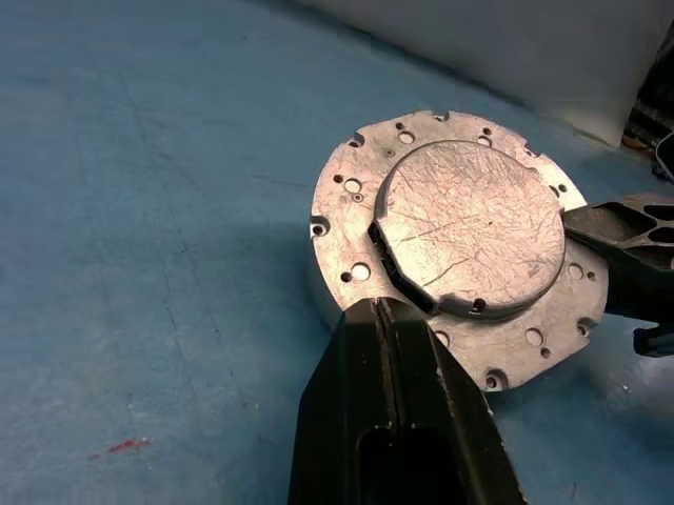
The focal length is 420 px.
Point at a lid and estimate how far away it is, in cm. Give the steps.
Location: (469, 225)
Edges: (317, 184), (605, 303)
Size in pixels = sqrt((605 - 317)^2 + (303 - 184)^2) = 312 px
Actual size ≈ 9.1 cm
Depth = focal length * actual size / size in pixels = 420 * 9.1 / 312 = 12.2 cm
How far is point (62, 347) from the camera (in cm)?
9.1
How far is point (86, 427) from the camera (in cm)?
8.3
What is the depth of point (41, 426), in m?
0.079
